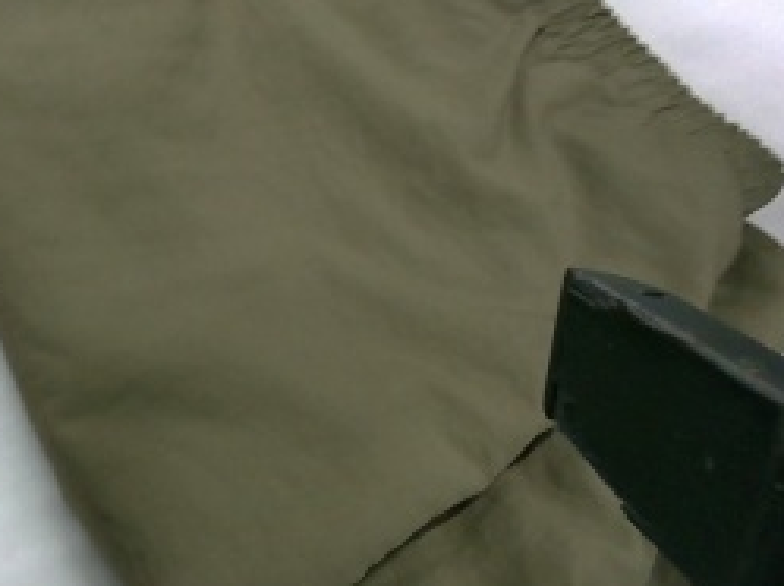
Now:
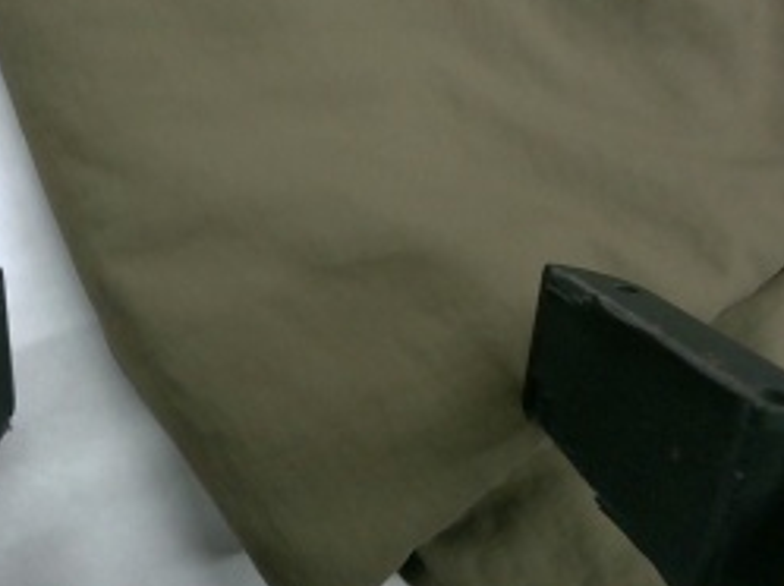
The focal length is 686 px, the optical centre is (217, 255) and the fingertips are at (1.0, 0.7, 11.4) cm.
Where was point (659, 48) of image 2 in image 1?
[490, 230]
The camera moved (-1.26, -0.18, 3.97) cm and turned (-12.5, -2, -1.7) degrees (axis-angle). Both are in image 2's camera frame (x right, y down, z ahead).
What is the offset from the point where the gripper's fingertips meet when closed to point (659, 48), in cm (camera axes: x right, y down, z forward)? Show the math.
Match in image 1: (490, 230)
Lens distortion: small
Without the rotation = (490, 230) rotated by (12.5, 2, 1.7) degrees = (530, 84)
Disparity in x = 530 - 659 = -129 px
Pixels from centre = 530 - 217 = 313 px
Depth = (focal length · move right - pixels from centre · move ahead) / disparity = (686 · (-1.26) - 313 · 3.97) / (-129) = (-864.36 - 1242.61) / (-129) = -2106.97 / (-129) = 16.3 cm
Right of the camera = (x - centre x) · depth / focal length = (659 - 217) · 16.3 / 686 = 10.5 cm
Down from the camera = (y - centre y) · depth / focal length = (48 - 255) · 16.3 / 686 = -4.9 cm
Offset = (right, down, depth) - fingertips = (10.5, -4.9, 16.3) - (1.0, 0.7, 11.4) = (9.5, -5.6, 4.9) cm
Between the fingers? no
